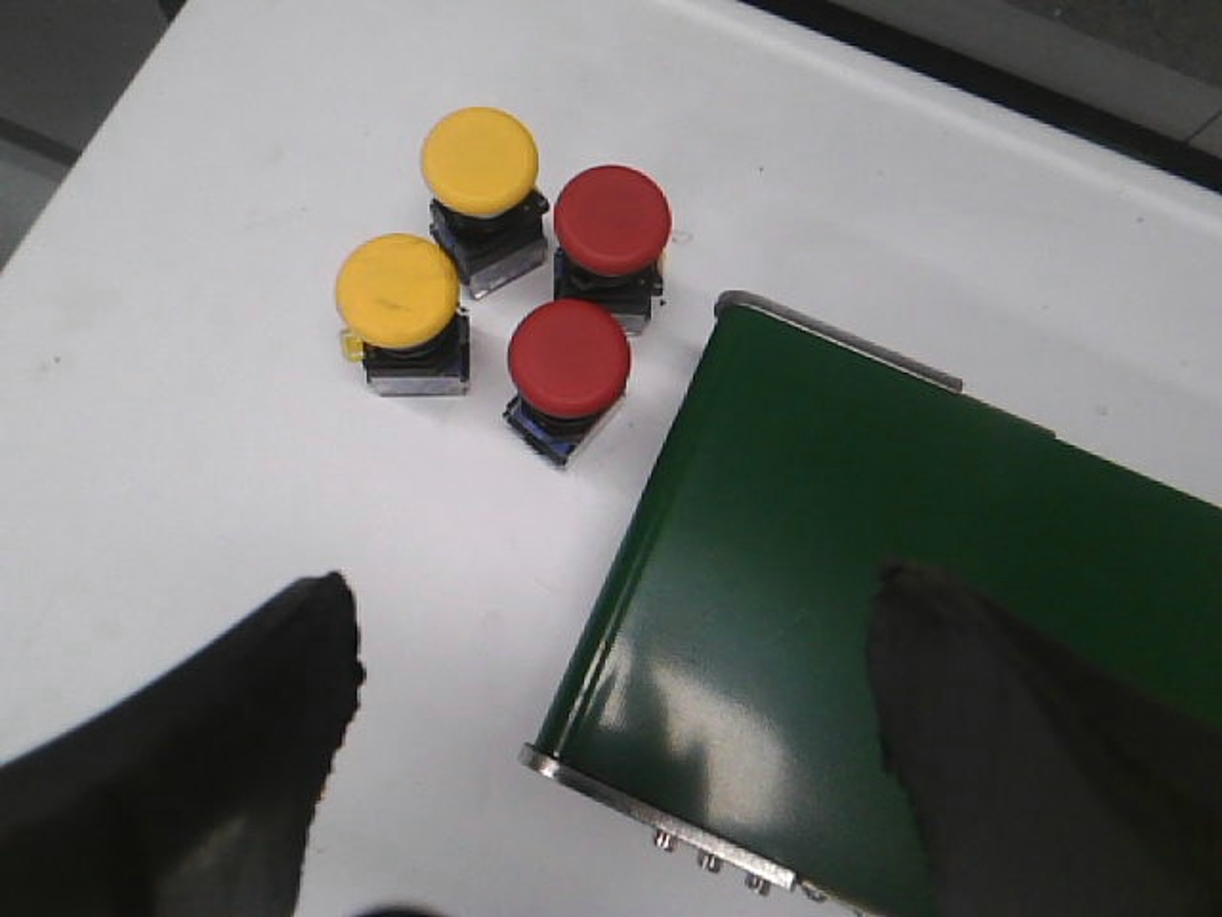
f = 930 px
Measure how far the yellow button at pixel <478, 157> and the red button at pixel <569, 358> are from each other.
7.4 cm
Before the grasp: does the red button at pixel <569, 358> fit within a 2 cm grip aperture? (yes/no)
no
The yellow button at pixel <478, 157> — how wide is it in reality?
Approximately 3.7 cm.
